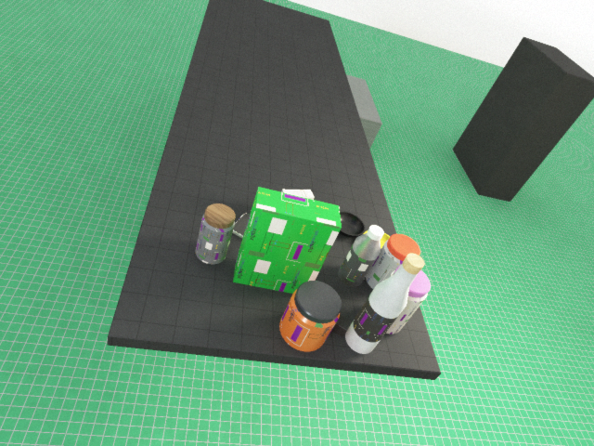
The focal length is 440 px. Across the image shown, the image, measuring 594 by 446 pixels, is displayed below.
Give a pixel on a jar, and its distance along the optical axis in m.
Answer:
(310, 316), 0.722 m

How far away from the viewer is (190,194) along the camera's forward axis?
99.9cm

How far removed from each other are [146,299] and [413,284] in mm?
478

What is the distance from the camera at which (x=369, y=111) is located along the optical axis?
2.719m

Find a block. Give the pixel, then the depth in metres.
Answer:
[342, 326], 0.819 metres

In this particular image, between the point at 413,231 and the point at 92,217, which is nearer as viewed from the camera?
the point at 92,217

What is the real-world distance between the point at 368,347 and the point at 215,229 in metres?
0.354

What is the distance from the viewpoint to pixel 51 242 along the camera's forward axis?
1.607 metres

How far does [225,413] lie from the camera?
1345 mm

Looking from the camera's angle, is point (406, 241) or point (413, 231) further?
point (413, 231)

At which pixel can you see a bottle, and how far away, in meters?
(361,256), 0.882 meters

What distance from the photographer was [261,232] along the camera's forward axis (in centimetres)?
76.4

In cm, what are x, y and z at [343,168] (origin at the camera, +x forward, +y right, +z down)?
(127.6, 13.6, -15.8)

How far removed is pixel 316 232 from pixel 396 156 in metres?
2.257

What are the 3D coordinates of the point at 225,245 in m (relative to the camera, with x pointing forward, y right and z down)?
(0.840, -0.138, 0.044)

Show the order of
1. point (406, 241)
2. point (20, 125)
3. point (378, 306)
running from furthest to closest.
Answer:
1. point (20, 125)
2. point (406, 241)
3. point (378, 306)

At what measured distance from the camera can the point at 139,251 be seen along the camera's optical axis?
0.840m

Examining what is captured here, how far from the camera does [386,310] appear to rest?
2.411 ft

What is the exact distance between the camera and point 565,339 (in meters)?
2.061

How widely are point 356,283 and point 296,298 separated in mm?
234
